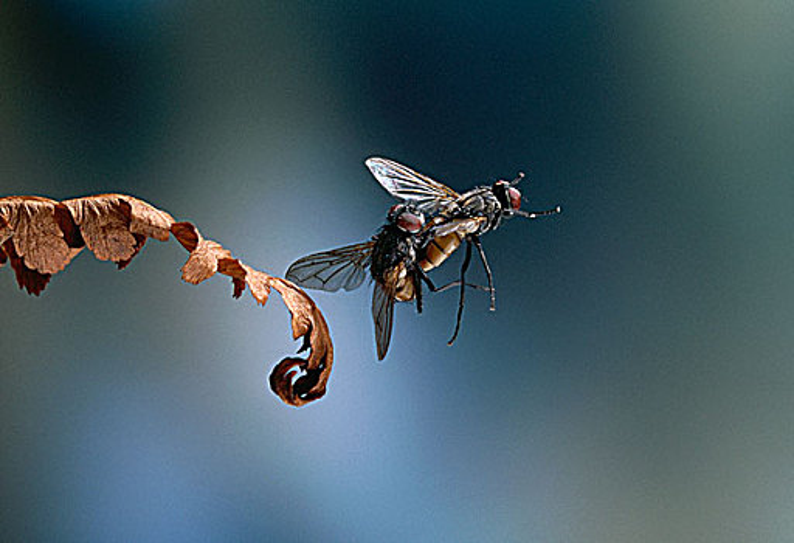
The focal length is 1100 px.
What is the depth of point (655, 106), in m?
0.08
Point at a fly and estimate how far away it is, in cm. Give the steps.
Pixel: (453, 217)
Endpoints: (369, 159), (495, 290)
Size in pixels = sqrt((495 - 369)^2 + (290 - 159)^2) = 182 px
True size: about 1.0 cm
Distance from the camera = focal length * true size / size in pixels = 1100 * 1.0 / 182 = 6.0 cm
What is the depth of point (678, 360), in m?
0.08
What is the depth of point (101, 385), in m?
0.07
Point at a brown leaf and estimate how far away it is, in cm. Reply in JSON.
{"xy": [312, 340], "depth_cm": 5.6}
